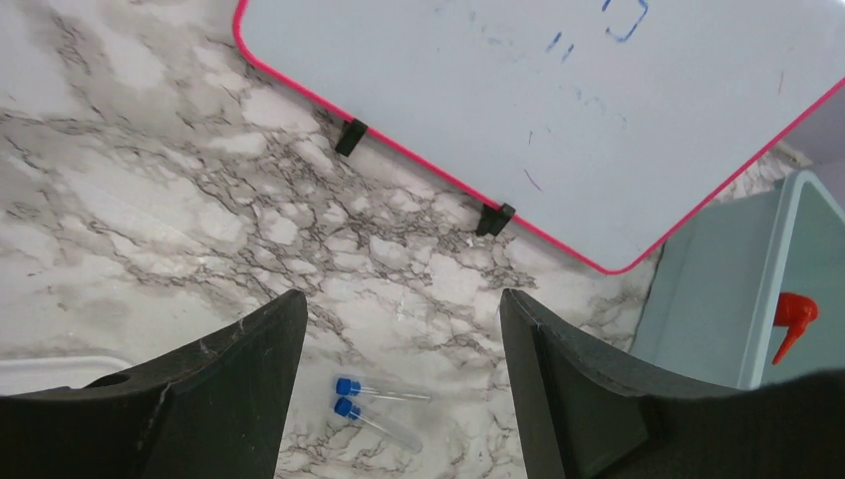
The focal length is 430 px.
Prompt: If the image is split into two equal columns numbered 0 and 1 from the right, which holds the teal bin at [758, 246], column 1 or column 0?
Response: column 0

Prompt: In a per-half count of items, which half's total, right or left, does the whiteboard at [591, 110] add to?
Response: right

